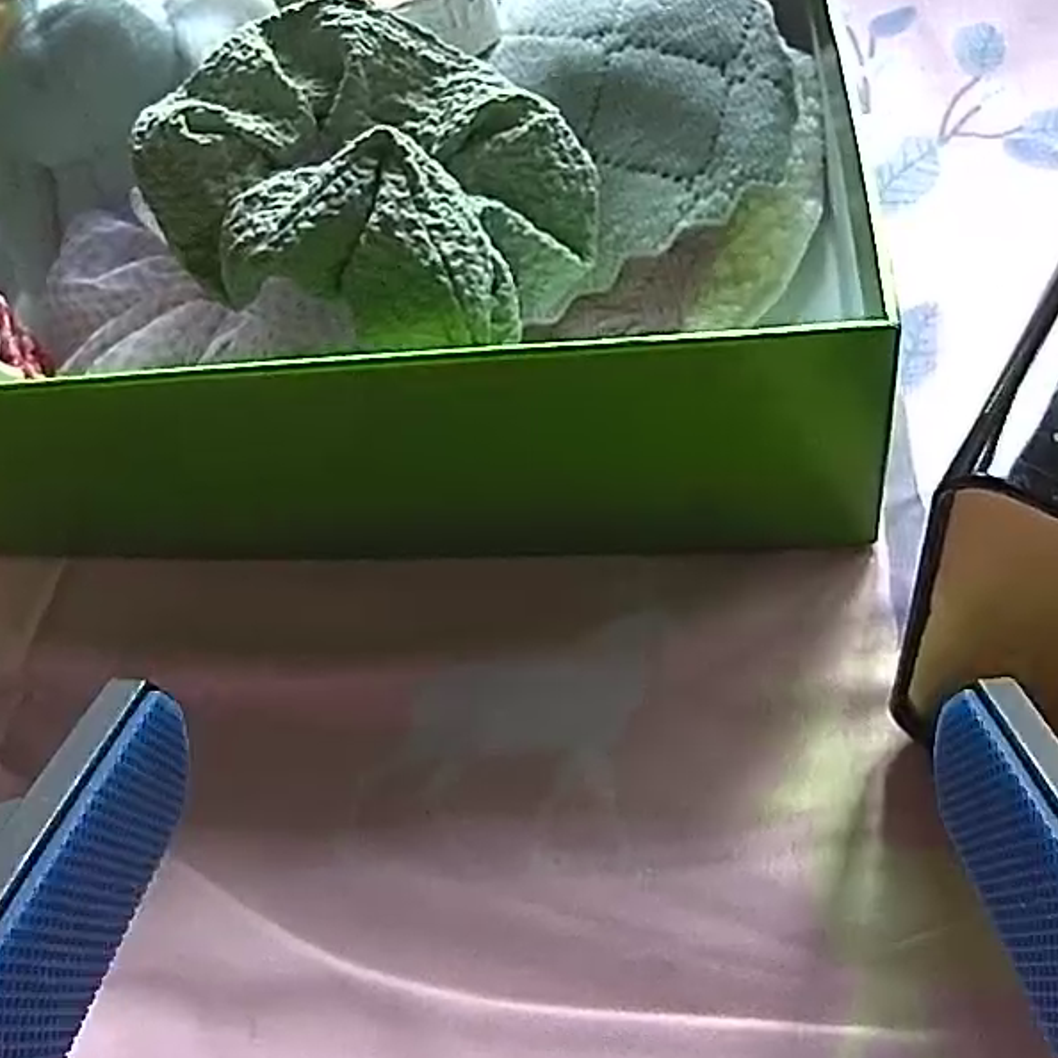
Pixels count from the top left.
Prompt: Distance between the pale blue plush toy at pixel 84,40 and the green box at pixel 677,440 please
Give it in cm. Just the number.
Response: 20

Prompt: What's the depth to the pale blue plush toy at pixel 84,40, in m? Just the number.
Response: 0.27

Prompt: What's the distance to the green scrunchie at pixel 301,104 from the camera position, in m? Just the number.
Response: 0.24

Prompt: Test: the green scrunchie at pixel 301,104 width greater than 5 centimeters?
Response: Yes

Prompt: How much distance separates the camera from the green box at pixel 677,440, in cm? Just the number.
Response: 21

